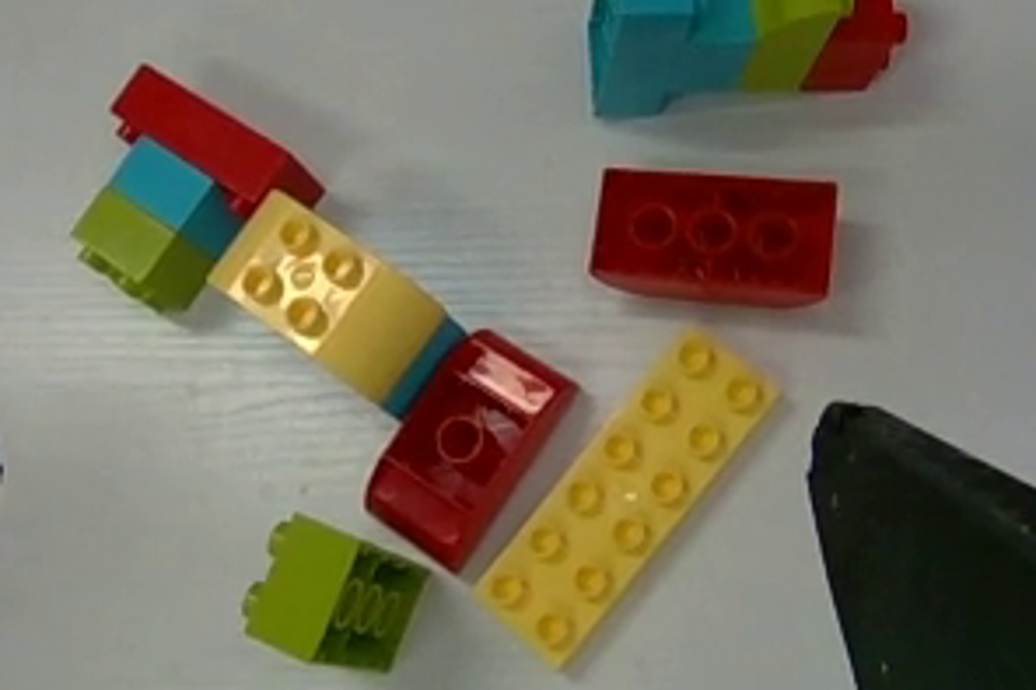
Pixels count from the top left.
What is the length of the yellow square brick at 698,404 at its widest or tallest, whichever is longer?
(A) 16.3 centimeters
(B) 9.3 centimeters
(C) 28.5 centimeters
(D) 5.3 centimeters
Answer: (B) 9.3 centimeters
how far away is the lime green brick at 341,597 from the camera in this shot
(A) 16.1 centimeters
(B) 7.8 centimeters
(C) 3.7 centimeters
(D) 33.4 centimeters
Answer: (D) 33.4 centimeters
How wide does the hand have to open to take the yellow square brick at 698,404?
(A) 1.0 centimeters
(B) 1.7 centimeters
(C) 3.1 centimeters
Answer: (C) 3.1 centimeters
